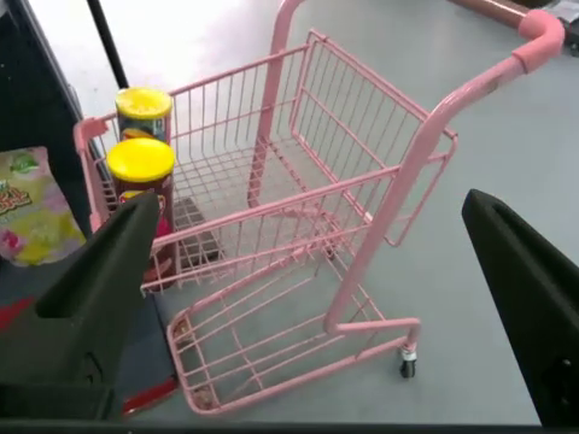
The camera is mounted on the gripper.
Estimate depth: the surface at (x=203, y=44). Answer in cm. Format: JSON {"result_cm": 243.1}
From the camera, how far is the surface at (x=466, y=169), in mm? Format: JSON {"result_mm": 1661}
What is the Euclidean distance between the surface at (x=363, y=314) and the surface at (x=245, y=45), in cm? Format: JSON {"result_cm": 190.7}
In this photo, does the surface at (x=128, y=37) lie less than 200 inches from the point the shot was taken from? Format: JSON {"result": true}
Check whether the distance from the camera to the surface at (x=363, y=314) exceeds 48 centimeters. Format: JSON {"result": true}
